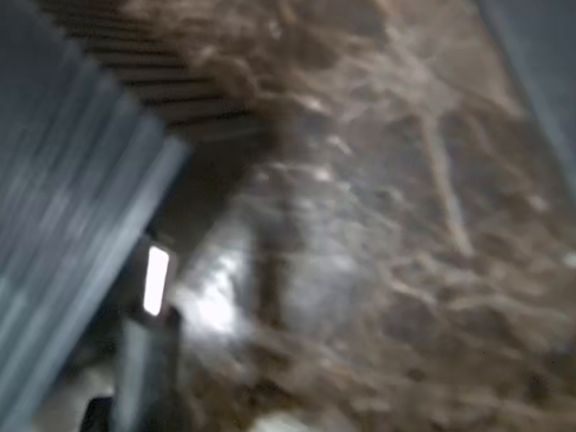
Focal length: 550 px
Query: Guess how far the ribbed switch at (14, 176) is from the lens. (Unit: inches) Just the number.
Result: 2.8
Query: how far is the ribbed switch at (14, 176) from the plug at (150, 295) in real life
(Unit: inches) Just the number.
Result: 1.0
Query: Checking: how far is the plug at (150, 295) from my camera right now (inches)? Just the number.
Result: 2.9
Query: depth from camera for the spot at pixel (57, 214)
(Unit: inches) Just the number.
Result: 2.8
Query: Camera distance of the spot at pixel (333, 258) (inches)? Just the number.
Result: 3.5
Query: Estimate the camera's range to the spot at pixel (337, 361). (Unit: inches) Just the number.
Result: 3.6
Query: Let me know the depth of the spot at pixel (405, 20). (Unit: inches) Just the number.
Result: 3.1
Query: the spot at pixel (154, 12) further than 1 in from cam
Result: yes
